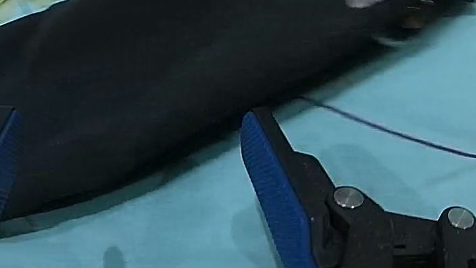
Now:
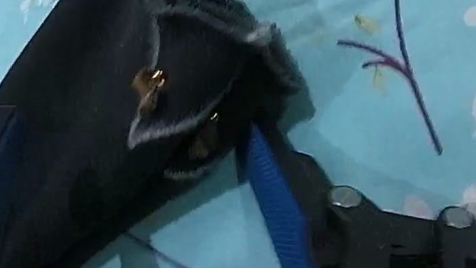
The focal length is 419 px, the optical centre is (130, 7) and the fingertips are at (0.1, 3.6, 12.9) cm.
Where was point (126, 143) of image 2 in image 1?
[347, 6]
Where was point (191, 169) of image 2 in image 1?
[401, 37]
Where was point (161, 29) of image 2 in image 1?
out of view
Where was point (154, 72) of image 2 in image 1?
out of view
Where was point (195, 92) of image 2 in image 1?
out of view
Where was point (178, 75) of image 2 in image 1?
out of view
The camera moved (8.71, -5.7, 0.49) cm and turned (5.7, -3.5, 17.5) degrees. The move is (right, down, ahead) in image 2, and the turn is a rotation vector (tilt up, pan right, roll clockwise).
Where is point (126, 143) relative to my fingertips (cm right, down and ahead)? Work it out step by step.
Match in image 1: (347, 6)
Lens distortion: too large to triangulate
Depth ≈ 12.2 cm
Right of the camera = (x − centre x) × depth / focal length = (126 − 130) × 12.2 / 419 = -0.1 cm
Down from the camera = (y − centre y) × depth / focal length = (143 − 7) × 12.2 / 419 = 4.0 cm
Offset = (right, down, depth) − fingertips = (-0.1, 4.0, 12.2) − (0.1, 3.6, 12.9) = (-0.2, 0.4, -0.7) cm
Between the fingers? yes
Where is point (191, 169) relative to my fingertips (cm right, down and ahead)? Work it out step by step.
Match in image 1: (401, 37)
Lens distortion: too large to triangulate
Depth ≈ 12.0 cm
Right of the camera ≈ 1.8 cm
Down from the camera ≈ 4.9 cm
Offset = (right, down, depth) − fingertips = (1.8, 4.9, 12.0) − (0.1, 3.6, 12.9) = (1.7, 1.3, -0.9) cm
Between the fingers? yes
